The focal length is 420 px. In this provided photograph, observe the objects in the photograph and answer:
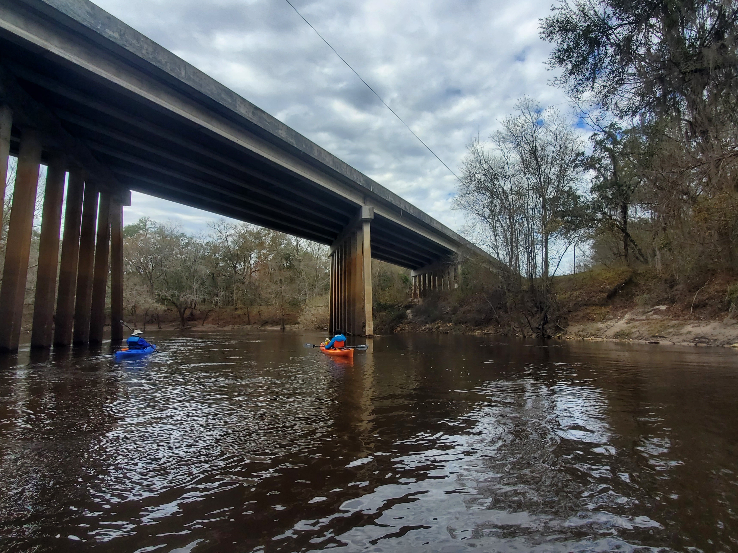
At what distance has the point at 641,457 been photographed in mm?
3479

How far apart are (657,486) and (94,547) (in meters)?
3.57

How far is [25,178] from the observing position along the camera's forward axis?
15083mm

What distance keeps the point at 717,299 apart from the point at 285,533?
66.8 ft

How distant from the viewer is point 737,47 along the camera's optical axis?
7675mm

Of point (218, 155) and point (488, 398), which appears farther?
point (218, 155)

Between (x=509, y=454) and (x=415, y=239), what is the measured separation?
32.1 m

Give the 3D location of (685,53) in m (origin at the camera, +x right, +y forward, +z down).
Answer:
(6.68, 8.38, -4.69)

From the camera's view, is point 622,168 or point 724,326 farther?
point 622,168

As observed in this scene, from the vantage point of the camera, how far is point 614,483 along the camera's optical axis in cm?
297

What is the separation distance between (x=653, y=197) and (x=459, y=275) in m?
22.0

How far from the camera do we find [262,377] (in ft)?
29.8

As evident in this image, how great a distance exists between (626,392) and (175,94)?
16.8 metres

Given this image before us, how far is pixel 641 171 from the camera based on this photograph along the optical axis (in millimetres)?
10024

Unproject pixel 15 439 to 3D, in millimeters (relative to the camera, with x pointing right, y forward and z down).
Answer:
(-3499, 4518, 1633)

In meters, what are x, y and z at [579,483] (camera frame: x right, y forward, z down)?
(1.57, 3.02, 1.53)

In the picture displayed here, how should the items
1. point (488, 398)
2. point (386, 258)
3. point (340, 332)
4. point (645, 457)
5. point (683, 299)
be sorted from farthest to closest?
point (386, 258) → point (340, 332) → point (683, 299) → point (488, 398) → point (645, 457)

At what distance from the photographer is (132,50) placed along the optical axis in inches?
533

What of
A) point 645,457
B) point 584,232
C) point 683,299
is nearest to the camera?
point 645,457

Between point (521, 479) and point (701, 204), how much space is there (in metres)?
10.3

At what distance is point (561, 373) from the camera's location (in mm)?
8813

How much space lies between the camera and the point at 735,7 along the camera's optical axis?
24.9 ft

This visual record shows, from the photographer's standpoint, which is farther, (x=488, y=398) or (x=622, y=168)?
(x=622, y=168)
